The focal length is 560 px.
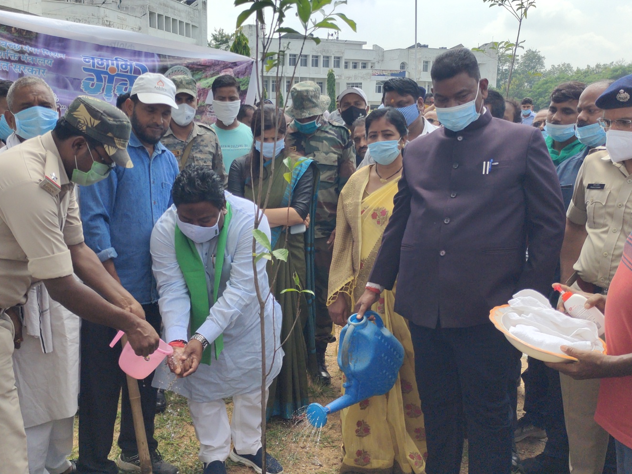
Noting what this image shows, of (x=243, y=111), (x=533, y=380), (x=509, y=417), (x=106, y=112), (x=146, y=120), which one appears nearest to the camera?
(x=106, y=112)

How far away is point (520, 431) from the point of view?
3.79m

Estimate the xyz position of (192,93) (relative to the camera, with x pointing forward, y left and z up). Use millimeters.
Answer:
(4178, 945, 1093)

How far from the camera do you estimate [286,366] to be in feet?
12.4

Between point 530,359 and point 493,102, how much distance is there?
2428mm

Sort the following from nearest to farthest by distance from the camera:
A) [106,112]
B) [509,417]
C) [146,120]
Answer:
[106,112] → [509,417] → [146,120]

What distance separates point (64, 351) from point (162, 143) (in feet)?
5.53

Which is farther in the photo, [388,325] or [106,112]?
[388,325]

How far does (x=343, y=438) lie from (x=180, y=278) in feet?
4.41

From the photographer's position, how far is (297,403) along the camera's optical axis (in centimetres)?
385

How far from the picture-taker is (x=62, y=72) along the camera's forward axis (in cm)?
542

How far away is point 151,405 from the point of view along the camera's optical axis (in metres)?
3.18

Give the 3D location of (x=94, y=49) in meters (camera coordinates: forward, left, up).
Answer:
(5.58, 2.28, 1.93)

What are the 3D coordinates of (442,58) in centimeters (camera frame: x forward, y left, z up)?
(261, -58, 82)

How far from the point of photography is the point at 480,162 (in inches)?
100

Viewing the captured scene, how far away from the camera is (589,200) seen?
2903 millimetres

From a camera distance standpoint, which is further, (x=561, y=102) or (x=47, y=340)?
(x=561, y=102)

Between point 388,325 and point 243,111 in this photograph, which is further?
point 243,111

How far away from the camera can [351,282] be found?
337 centimetres

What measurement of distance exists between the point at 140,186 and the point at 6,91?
140 cm

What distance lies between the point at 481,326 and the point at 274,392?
1719 millimetres

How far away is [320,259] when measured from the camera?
4.48 meters

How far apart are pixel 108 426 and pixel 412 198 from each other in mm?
2026
